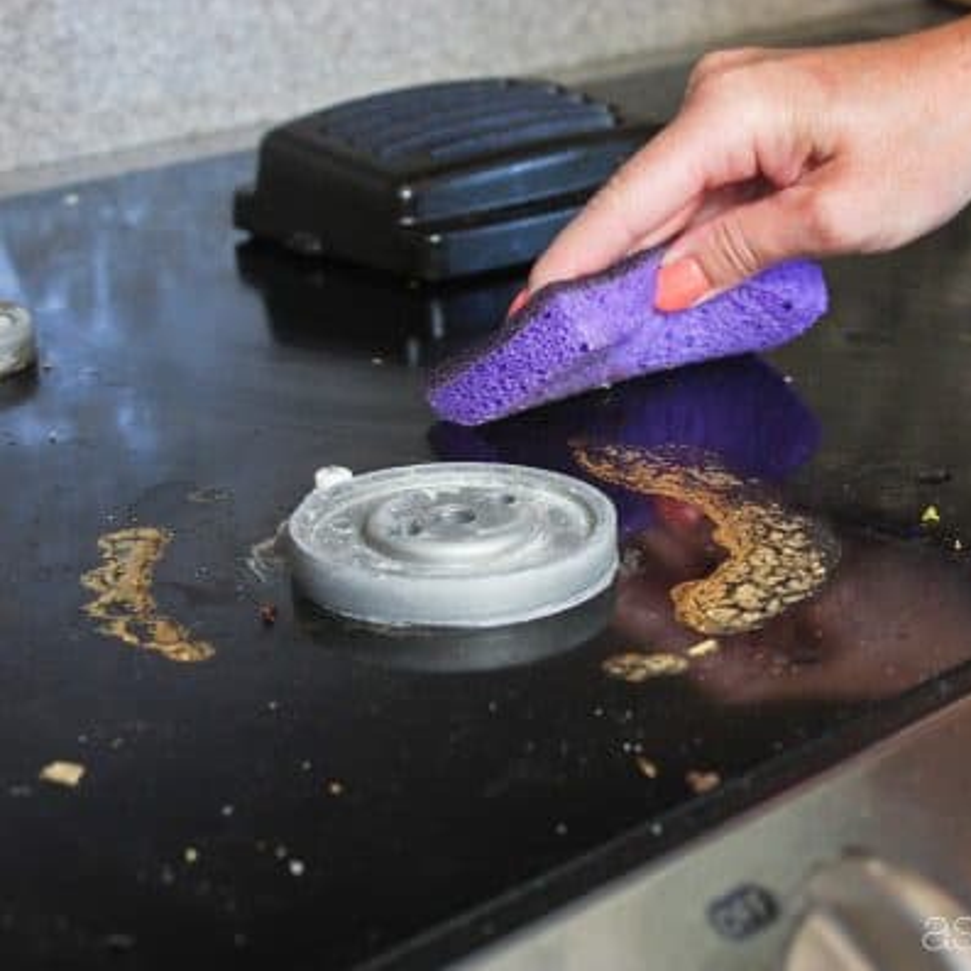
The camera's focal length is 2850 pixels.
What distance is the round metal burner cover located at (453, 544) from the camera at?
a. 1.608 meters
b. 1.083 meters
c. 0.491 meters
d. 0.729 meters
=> d. 0.729 meters
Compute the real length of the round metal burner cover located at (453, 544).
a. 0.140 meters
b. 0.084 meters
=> b. 0.084 meters
